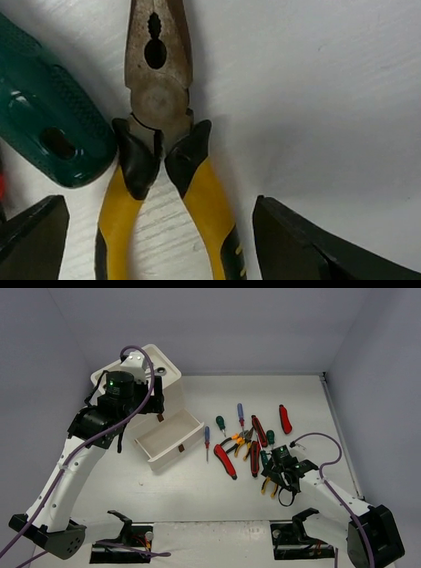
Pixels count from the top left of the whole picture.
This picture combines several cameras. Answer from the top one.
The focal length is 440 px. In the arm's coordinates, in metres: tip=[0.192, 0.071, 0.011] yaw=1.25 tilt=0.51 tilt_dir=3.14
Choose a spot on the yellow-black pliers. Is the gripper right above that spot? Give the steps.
Yellow-black pliers: pixel (159, 103)
Where the gripper would land: (164, 191)
Offset right in the picture ~ 0.001 m
Offset up in the picture ~ 0.035 m
Picture right, in the arm's axes = (cos(yaw), sin(yaw)) = (cos(1.25), sin(1.25)) = (0.315, 0.949)
Picture up, in the arm's axes = (-sin(yaw), cos(yaw)) = (-0.949, 0.315)
Move = offset right * picture right + offset up * picture up = 0.001 * (0.315, 0.949) + 0.035 * (-0.949, 0.315) = (-0.033, 0.012) m
Target = tip + move = (0.192, 0.071) + (-0.033, 0.012) = (0.159, 0.083) m
Distance to move = sqrt((-0.033)**2 + 0.012**2) = 0.035 m
Lined up (within 0.02 m)? 0.035 >= 0.02, so no
